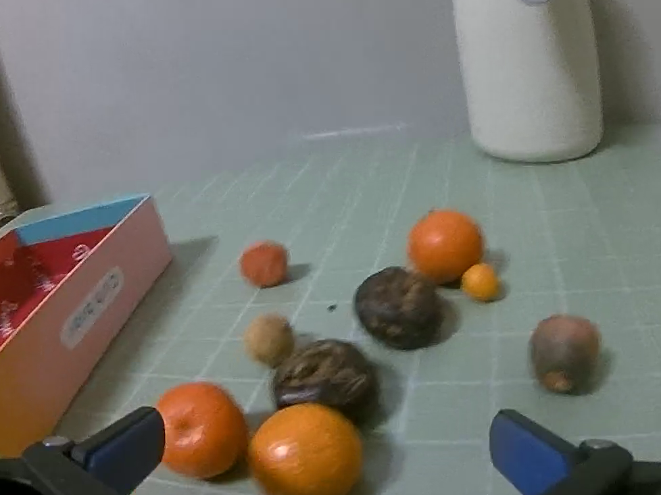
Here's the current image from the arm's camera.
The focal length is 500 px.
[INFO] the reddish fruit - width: 3.2 centimeters
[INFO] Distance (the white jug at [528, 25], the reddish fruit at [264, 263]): 28.2 centimeters
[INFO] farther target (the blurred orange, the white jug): the white jug
